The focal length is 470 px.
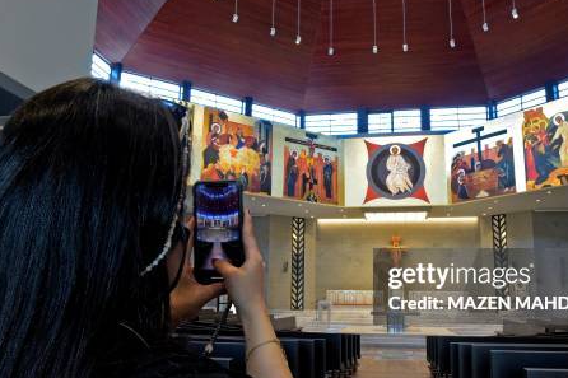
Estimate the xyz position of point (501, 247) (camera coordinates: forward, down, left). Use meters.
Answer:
(19.01, 2.43, -9.02)

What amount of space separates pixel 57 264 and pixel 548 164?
16.5m

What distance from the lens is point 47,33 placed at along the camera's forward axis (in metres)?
3.36

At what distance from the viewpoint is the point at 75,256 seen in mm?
606

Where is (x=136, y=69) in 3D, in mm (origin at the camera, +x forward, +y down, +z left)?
(16488, -4123, 5061)

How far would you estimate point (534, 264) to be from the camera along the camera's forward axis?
17.1 meters

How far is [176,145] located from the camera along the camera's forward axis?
0.71 meters

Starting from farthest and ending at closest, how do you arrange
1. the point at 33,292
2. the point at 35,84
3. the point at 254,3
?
the point at 254,3
the point at 35,84
the point at 33,292

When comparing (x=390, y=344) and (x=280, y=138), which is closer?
(x=390, y=344)

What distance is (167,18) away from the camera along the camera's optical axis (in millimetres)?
14933

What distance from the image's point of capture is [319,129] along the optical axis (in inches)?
775

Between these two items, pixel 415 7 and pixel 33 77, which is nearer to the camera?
pixel 33 77

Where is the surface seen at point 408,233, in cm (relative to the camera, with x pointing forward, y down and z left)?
(2131, 206, -574)

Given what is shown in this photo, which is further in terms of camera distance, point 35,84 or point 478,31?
point 478,31

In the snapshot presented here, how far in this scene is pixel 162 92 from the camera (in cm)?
1680

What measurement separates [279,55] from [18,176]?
54.6ft

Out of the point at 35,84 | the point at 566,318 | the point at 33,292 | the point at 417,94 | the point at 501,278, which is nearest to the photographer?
the point at 33,292

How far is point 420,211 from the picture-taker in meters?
18.5

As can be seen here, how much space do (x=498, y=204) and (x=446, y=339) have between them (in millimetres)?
14018

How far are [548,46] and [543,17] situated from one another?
1108 millimetres

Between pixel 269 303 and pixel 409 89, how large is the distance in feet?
33.2

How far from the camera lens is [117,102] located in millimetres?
687

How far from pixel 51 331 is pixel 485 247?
2101cm
